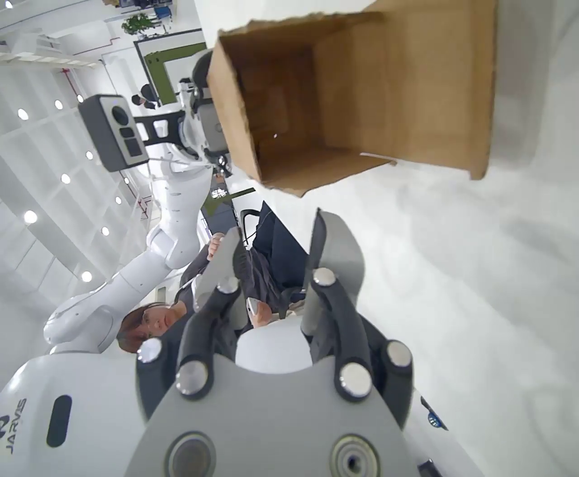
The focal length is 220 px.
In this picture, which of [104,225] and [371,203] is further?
[104,225]

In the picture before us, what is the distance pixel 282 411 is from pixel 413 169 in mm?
138

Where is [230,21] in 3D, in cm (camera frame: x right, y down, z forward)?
(-7.5, -29.7, 30.1)

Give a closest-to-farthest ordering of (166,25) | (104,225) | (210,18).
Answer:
(210,18) < (166,25) < (104,225)

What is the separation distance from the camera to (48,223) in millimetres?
3891

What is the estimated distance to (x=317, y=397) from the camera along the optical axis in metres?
0.053

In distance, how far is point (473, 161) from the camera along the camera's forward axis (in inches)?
3.63

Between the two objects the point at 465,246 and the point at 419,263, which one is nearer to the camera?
the point at 465,246

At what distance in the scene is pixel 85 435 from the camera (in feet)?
0.823

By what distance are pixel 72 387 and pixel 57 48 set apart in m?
7.723

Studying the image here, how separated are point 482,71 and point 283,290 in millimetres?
831

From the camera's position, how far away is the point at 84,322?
1.450 ft

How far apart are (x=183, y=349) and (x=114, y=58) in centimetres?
754.1

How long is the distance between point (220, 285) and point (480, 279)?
139 millimetres

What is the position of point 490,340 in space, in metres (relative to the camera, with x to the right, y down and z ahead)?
(0.127, 0.071, 0.116)

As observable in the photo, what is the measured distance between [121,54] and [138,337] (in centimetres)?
703.3

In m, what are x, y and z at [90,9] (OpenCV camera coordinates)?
(-3.654, -4.109, 3.583)

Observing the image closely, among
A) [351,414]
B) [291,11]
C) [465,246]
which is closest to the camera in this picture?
[351,414]

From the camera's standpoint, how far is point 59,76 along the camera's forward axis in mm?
4920

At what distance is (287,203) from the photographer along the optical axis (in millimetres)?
403

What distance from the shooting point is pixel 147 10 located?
3926mm

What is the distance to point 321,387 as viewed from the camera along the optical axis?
0.179 feet
